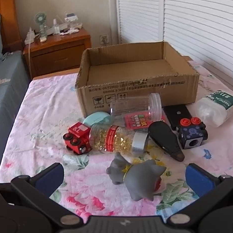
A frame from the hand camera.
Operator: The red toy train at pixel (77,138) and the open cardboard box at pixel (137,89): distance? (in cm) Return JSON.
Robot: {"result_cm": 14.7}
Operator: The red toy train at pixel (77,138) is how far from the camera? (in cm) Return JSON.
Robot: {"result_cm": 31.8}
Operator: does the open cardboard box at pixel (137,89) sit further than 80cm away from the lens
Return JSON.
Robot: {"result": false}
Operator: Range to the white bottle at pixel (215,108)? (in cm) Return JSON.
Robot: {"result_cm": 32.1}
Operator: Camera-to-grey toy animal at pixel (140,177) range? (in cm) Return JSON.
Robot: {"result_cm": 23.1}
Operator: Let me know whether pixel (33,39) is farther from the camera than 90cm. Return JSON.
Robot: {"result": true}
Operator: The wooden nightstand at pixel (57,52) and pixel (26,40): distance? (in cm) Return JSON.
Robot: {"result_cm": 30.2}
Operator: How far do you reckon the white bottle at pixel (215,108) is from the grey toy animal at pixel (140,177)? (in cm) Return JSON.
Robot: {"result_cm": 20.4}
